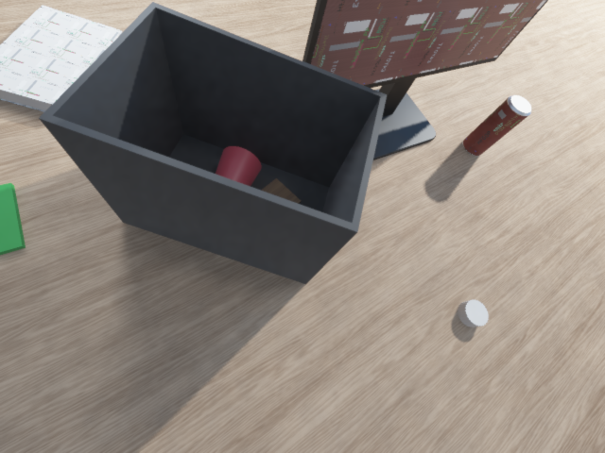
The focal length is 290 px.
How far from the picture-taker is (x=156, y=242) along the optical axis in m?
0.450

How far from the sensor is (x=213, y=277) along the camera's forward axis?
1.463ft

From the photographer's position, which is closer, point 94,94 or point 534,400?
point 94,94

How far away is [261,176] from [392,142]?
0.983 ft

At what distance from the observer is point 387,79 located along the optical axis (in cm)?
52.2

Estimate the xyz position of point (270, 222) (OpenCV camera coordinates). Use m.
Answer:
(-0.033, -0.004, 0.309)

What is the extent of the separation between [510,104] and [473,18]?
184 mm

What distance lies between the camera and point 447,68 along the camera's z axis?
58.4 centimetres

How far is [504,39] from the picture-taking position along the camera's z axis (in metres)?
0.586

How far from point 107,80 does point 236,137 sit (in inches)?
8.50

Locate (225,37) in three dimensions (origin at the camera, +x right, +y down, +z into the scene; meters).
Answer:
(-0.092, -0.227, 0.350)

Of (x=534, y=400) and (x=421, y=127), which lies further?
(x=421, y=127)

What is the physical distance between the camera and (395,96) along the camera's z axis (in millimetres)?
606

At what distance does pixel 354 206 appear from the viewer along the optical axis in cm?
29.2

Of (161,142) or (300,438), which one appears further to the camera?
(161,142)

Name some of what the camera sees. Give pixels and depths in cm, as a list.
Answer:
- can (497, 125): 60.1 cm
- cap (473, 313): 49.3 cm
- monitor (409, 49): 47.8 cm
- book (49, 56): 51.2 cm

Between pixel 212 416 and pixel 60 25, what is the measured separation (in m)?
0.721

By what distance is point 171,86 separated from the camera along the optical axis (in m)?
0.437
